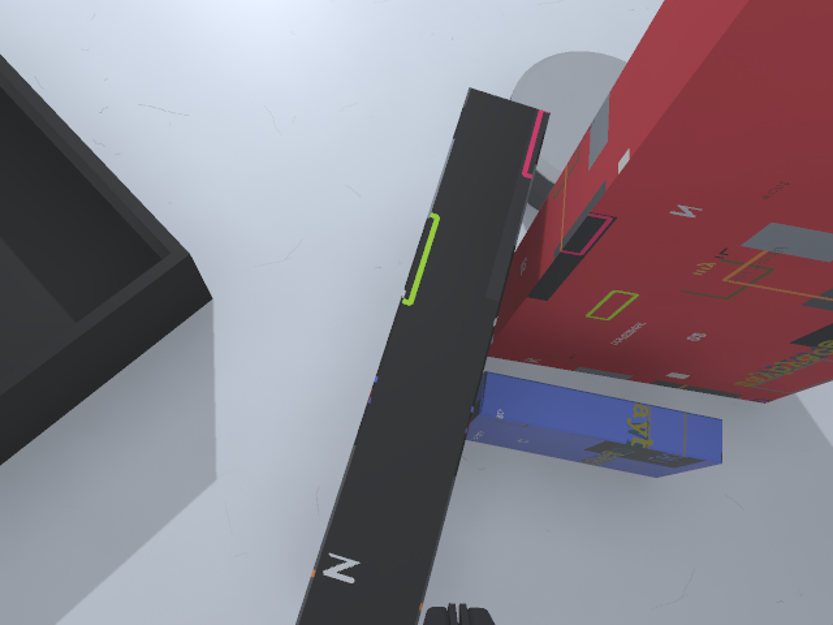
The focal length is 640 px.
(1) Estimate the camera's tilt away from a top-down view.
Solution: 21°
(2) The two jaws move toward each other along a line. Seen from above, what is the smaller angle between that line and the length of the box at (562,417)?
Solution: 9°
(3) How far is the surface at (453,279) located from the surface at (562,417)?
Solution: 3 in
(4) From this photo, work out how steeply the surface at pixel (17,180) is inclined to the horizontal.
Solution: 0°
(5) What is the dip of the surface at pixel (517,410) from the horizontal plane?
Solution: 0°
